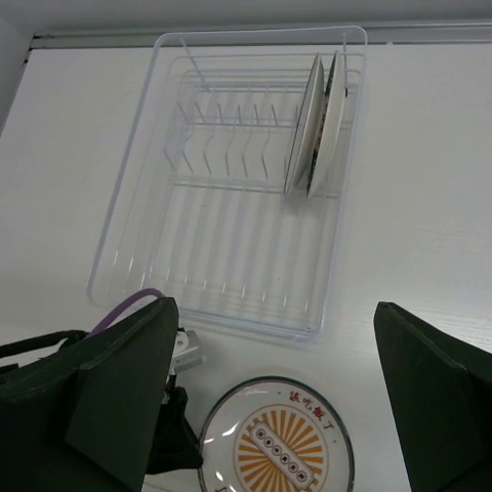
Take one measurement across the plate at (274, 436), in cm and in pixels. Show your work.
Real size ≈ 19.3 cm
Edges: (201, 434), (346, 434)
Apparent size = 346 − 201 = 145 px
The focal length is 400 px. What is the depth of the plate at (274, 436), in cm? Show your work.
Depth = focal length × real size / apparent size = 400 × 19.3 / 145 = 53.2 cm
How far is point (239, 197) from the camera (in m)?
0.62
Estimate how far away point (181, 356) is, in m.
0.43
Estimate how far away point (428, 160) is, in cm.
56.1
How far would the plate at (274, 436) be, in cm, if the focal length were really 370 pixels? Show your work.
Depth = focal length × real size / apparent size = 370 × 19.3 / 145 = 49.2 cm
